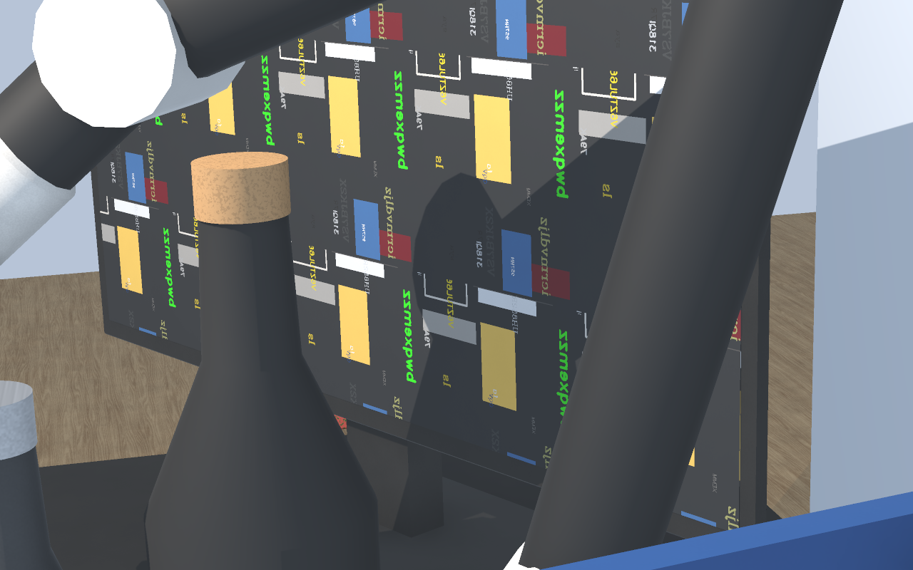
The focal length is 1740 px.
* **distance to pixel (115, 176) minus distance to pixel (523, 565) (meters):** 0.468
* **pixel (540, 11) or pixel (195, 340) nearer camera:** pixel (540, 11)
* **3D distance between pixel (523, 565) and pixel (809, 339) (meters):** 3.410
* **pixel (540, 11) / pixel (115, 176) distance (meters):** 0.418
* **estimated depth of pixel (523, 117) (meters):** 0.844
